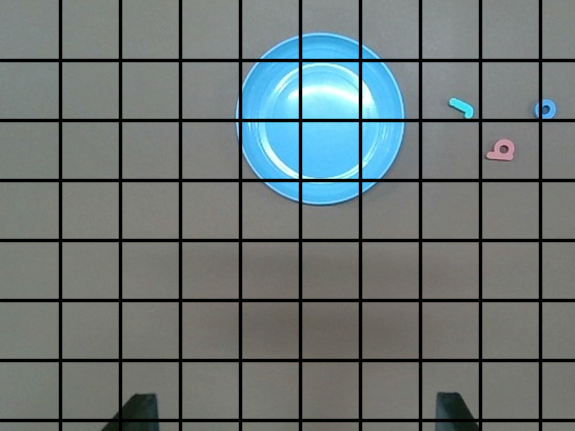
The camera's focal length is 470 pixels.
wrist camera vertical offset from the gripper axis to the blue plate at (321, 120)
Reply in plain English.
Target offset 152 mm up.
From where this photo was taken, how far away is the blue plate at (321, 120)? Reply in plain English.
Estimated at 570 mm.
